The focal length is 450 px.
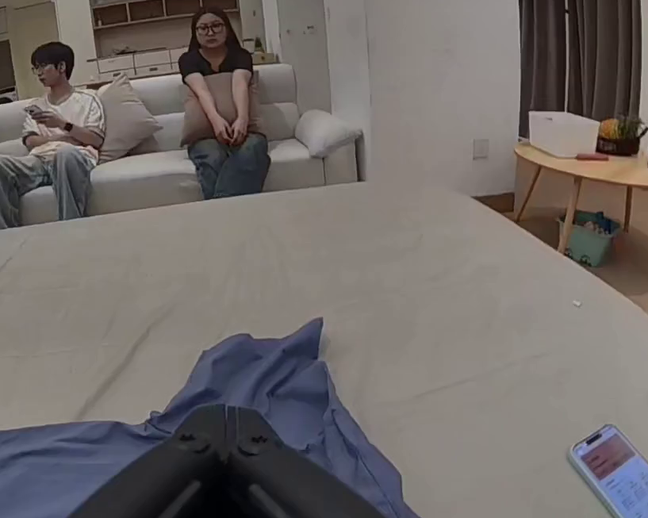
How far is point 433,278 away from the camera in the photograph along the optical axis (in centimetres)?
71.6

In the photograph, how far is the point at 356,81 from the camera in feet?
6.392

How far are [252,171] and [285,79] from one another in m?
0.857

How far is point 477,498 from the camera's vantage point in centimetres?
36.7

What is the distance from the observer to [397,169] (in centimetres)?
202.1

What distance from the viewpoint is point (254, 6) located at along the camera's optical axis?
198.93 inches

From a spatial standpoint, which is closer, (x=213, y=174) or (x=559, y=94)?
(x=213, y=174)

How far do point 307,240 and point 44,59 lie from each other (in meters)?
1.961

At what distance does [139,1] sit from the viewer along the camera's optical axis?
4622mm

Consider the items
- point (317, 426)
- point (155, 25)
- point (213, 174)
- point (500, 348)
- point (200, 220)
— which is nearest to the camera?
point (317, 426)

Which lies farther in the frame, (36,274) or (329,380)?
(36,274)

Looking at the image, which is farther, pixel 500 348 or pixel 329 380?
pixel 500 348

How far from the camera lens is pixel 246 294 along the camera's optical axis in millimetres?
681

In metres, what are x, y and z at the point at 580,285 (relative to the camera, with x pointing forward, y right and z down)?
(0.666, 0.417, 0.049)

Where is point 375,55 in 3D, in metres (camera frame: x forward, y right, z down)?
(1.766, 0.243, -0.838)

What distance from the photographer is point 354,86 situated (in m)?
1.976

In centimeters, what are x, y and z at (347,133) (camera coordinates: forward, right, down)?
(197.4, 11.8, -55.4)

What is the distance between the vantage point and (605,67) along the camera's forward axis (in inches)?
106.91

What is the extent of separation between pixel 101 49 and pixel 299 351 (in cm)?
574.9

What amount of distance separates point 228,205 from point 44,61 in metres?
1.663

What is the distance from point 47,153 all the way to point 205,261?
1634 millimetres

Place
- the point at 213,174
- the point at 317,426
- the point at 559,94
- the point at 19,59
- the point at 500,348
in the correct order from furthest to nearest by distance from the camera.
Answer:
the point at 19,59 → the point at 559,94 → the point at 213,174 → the point at 500,348 → the point at 317,426

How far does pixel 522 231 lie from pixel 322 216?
420 mm
